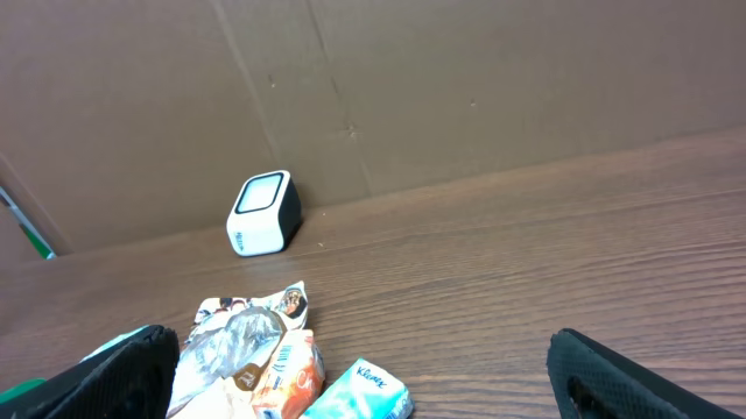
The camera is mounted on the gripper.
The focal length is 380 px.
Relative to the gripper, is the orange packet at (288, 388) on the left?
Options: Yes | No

Yes

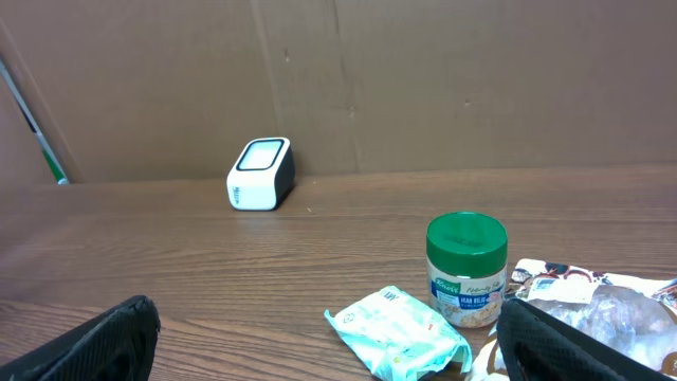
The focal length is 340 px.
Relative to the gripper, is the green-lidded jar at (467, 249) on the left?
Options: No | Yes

No

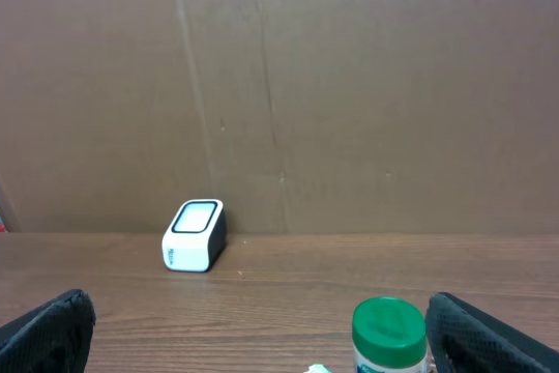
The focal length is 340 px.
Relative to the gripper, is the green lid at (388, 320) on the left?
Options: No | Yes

No

